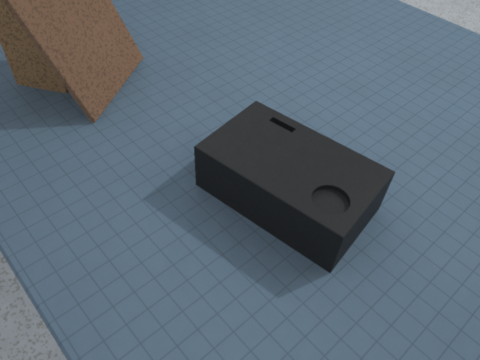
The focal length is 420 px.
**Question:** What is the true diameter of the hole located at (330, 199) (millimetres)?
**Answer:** 23

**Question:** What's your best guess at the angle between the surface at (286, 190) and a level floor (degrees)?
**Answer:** 0

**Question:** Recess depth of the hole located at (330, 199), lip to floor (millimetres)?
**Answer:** 3

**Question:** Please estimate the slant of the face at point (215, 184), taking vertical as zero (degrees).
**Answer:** 0

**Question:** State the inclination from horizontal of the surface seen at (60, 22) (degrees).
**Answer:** 66

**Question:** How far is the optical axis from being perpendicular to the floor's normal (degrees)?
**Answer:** 47

